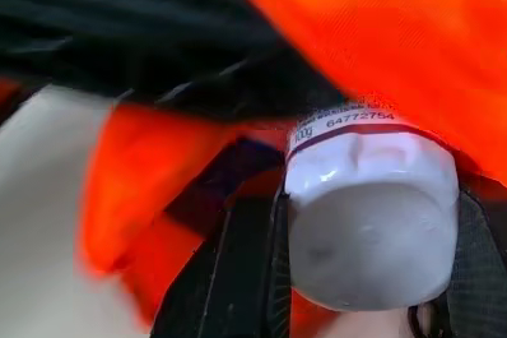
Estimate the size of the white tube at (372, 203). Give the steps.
True size ≈ 3.6 cm
Edges: (372, 110), (372, 310)
Size in pixels = 310 - 110 = 200 px
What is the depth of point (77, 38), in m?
0.077
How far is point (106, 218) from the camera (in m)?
0.093
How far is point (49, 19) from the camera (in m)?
0.077
